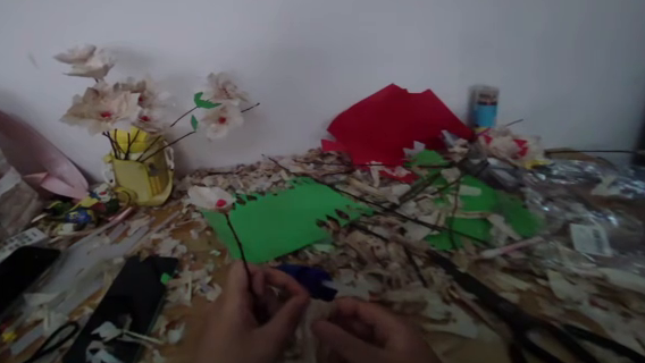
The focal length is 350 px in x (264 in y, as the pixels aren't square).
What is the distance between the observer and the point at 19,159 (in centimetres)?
59.0

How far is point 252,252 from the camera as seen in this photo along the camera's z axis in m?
0.522

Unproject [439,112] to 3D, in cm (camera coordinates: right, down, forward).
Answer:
(21.8, -17.5, 72.1)

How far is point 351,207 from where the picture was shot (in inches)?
23.65

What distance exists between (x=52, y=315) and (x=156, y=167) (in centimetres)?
27.0

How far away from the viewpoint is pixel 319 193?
62.6cm

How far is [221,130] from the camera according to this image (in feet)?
1.715

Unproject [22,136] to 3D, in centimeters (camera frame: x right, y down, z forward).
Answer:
(-56.4, -9.1, 57.6)

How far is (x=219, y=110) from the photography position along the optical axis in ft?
1.675

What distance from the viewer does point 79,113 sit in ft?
1.054

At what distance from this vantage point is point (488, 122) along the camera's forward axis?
72.7cm

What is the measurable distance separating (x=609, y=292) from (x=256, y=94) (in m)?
0.528

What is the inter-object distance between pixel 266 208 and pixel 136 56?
0.408 metres

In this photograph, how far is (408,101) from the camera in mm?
697

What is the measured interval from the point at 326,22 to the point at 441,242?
460 mm

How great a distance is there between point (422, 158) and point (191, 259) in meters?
0.436

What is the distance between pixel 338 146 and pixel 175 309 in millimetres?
382

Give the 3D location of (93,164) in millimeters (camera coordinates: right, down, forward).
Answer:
(-449, -27, 656)
